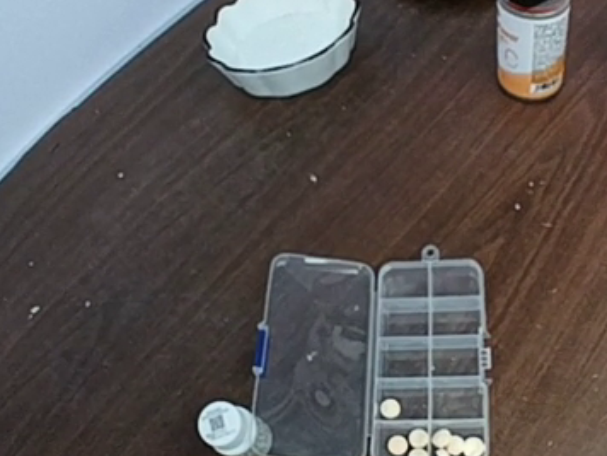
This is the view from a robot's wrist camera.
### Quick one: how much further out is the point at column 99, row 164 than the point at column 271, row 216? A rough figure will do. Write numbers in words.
Eighty-two millimetres.

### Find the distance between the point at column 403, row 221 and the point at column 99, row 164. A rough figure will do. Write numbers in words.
Two hundred eighty-six millimetres.

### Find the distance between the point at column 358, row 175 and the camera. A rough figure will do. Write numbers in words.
Four hundred twenty-four millimetres.

